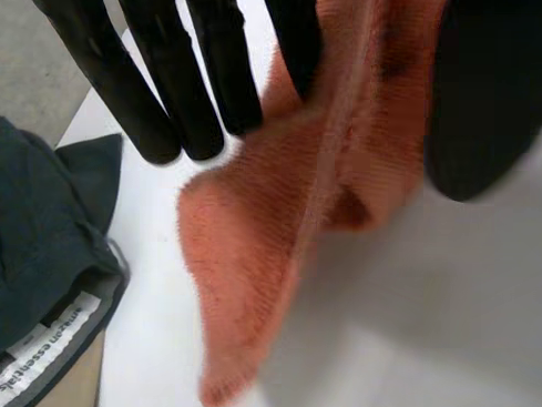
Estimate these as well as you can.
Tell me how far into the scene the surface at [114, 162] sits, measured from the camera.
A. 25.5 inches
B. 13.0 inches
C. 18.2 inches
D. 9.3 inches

B.

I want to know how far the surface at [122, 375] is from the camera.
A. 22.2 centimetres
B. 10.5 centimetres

A.

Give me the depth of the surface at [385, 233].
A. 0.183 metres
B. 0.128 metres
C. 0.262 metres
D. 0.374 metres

A.

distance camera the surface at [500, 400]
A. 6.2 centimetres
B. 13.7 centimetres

B.

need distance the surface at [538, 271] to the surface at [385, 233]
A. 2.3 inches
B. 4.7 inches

A.

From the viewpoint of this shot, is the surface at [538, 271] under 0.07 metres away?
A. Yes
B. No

B.

